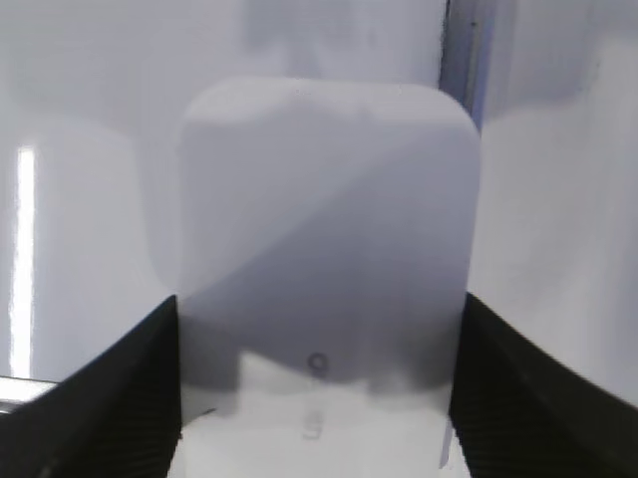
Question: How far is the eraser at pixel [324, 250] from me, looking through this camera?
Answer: about 10.2 centimetres

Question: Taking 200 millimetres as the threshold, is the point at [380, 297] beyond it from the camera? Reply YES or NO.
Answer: NO

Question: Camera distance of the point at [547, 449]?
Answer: about 7.0 centimetres

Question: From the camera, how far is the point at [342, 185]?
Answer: about 9.9 centimetres

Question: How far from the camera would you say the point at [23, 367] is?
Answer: about 22.2 centimetres

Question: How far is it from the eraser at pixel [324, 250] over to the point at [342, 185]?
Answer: about 1.4 centimetres

